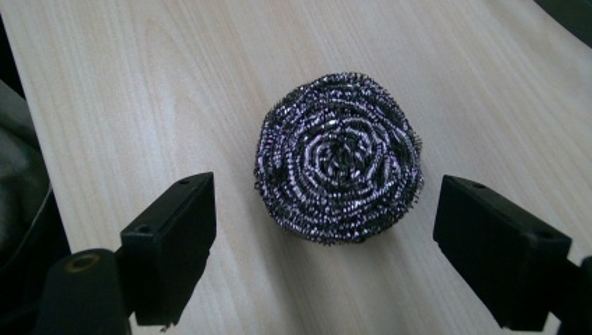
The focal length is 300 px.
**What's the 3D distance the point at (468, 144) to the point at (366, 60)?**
Approximately 6 cm.

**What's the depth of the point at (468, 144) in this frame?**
Roughly 14 cm from the viewpoint.

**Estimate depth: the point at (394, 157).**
The camera is 10 cm from the point at (394, 157).

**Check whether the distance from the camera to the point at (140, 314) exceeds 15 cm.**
no

